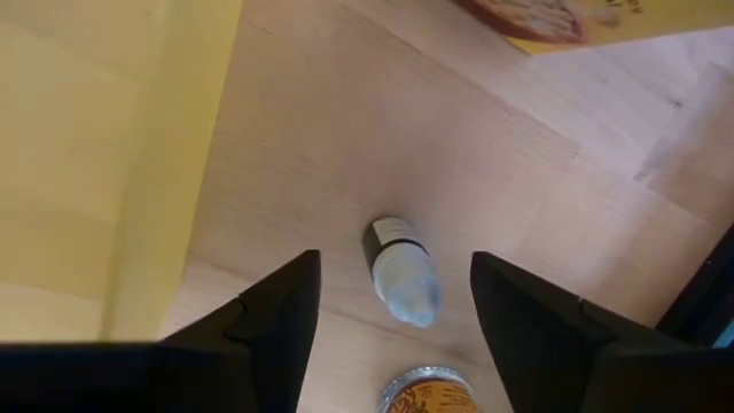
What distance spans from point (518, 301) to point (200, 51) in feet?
0.36

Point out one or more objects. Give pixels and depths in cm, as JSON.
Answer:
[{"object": "small white-capped dropper bottle", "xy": [404, 273], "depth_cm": 9.5}, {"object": "small tin", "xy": [430, 389], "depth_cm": 13.9}]

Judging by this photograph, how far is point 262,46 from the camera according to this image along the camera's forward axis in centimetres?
11.2

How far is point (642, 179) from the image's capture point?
141 mm

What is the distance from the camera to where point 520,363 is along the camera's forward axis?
8.0 cm

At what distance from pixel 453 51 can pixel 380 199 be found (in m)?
0.05

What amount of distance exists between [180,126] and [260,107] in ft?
0.08

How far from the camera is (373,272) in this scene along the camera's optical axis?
11.0 cm

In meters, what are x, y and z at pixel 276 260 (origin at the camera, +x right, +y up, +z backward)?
(-0.031, -0.020, -0.131)

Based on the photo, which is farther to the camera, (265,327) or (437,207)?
(437,207)

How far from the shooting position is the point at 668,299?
0.16 m

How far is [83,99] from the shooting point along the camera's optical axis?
0.11 meters

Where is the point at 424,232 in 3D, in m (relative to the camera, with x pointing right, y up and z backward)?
(0.022, -0.010, -0.135)

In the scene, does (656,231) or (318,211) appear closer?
(318,211)

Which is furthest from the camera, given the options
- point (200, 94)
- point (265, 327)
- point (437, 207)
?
point (437, 207)

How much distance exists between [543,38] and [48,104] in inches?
5.71

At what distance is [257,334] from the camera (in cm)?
6.0

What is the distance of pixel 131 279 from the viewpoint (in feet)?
0.41
